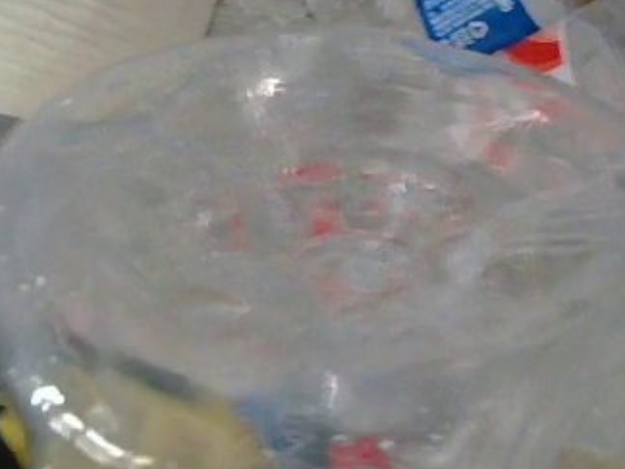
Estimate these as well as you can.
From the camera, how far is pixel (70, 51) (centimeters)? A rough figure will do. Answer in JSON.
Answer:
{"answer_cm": 46}
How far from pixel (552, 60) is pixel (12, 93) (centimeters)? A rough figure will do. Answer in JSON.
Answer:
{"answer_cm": 34}
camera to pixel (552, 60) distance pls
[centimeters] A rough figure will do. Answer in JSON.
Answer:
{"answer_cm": 26}
